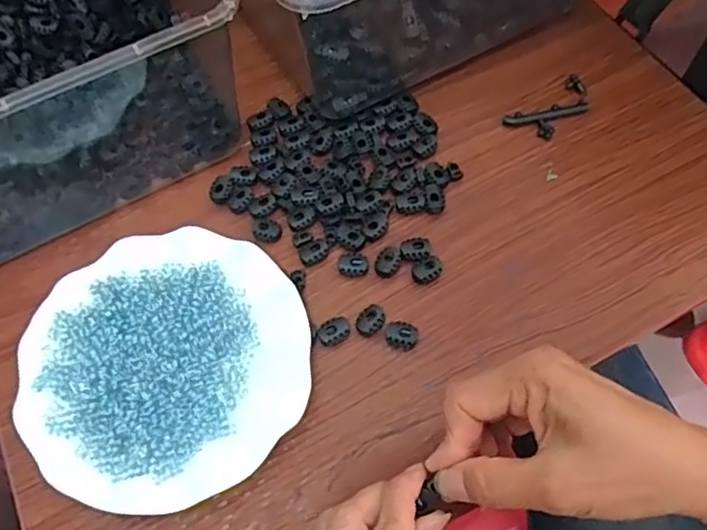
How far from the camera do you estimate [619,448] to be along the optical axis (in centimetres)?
25.8

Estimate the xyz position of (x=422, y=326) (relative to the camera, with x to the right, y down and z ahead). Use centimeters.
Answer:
(4.8, 4.2, 41.1)

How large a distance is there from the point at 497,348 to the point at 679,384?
692 mm

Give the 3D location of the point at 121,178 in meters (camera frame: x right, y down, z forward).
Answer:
(-0.181, -0.068, 0.465)

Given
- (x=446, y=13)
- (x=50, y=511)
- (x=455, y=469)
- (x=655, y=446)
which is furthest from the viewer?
(x=446, y=13)

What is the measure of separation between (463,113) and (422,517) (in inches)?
12.74

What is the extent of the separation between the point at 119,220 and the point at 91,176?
1.56 inches

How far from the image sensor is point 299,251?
0.440 m

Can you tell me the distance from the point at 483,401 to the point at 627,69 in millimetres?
350

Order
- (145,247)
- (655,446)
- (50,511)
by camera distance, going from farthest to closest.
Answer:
(145,247) → (50,511) → (655,446)

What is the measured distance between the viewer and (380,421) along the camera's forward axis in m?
0.391

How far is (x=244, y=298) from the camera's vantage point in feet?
1.351

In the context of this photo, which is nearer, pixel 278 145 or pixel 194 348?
pixel 194 348

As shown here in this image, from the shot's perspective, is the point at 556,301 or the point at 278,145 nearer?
the point at 556,301

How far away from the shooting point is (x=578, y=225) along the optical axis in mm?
440

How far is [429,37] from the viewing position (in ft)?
1.554

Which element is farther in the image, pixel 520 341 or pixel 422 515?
pixel 520 341

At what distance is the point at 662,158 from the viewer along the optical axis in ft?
1.513

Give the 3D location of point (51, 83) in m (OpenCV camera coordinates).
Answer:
(-0.170, -0.102, 0.335)

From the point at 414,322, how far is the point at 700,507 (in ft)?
0.657

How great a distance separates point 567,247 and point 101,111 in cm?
37.5

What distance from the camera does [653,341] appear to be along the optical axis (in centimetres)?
95.1

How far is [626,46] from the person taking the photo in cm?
51.1
